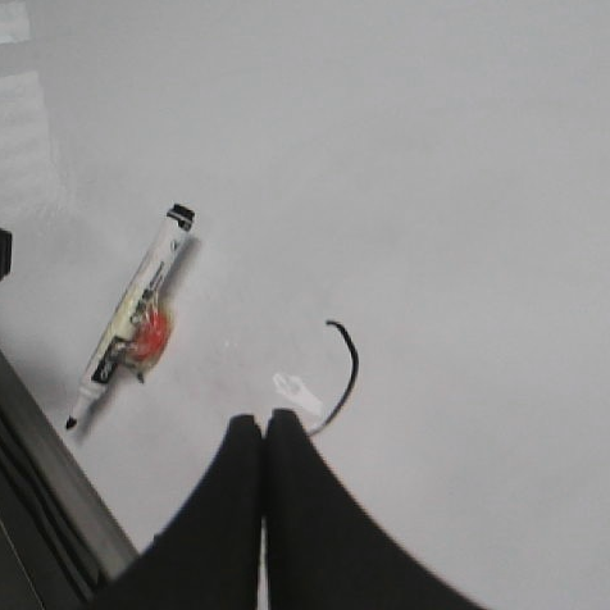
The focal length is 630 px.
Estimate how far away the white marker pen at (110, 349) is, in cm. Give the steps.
Physical size ≈ 13.6 cm
Endpoints: (69, 428), (186, 207)
Size in the image = √((186 − 69)² + (428 − 207)²) = 250 px
Depth = focal length × physical size / size in the image = 630 × 13.6 / 250 = 34.3 cm
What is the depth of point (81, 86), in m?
0.501
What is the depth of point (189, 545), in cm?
7.2
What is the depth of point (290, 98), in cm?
36.8
